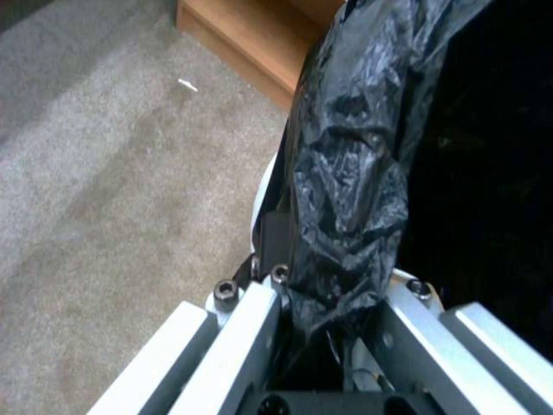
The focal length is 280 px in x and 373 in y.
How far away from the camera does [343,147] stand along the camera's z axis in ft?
0.265

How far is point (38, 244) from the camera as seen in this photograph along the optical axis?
45.5cm

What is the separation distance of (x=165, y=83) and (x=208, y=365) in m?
0.703

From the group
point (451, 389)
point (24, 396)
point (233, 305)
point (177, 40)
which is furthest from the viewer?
point (177, 40)

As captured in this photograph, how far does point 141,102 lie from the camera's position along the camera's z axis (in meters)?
0.629

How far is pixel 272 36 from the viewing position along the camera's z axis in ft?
2.594

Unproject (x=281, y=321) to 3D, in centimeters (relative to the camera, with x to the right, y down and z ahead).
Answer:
(0.2, 2.7, 9.0)

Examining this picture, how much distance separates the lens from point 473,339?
0.250 feet

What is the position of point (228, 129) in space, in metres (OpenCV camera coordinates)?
(-0.117, -0.144, 0.695)

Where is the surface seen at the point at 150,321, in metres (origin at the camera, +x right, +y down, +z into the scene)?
(-0.213, 0.145, 0.477)

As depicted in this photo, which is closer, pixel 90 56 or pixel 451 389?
pixel 451 389

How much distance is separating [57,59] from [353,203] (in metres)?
0.743

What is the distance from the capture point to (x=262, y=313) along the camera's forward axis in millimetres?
81

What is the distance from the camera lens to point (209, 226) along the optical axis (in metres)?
0.581

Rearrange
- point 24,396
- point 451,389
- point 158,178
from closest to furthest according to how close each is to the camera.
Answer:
1. point 451,389
2. point 24,396
3. point 158,178

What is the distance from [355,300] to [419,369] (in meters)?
0.020

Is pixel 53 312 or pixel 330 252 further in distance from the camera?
pixel 53 312

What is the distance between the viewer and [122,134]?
1.915 ft

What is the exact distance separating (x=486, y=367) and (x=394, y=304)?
0.024 m

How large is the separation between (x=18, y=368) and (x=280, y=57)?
2.344 feet

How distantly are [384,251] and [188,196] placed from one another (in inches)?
21.70

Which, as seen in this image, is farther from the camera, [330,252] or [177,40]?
[177,40]

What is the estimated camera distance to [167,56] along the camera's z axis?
70.9 centimetres
